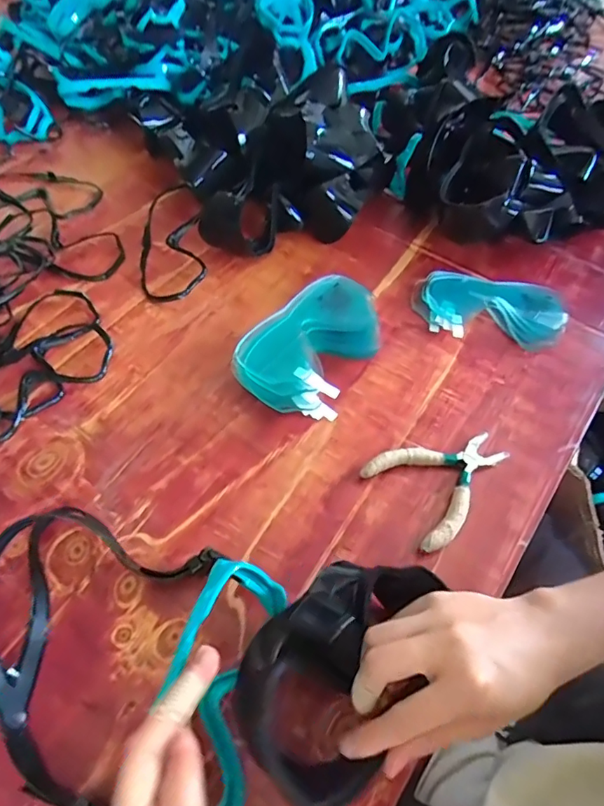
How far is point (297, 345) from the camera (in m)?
0.468
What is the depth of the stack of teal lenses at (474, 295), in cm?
56.2
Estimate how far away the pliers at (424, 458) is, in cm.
44.4
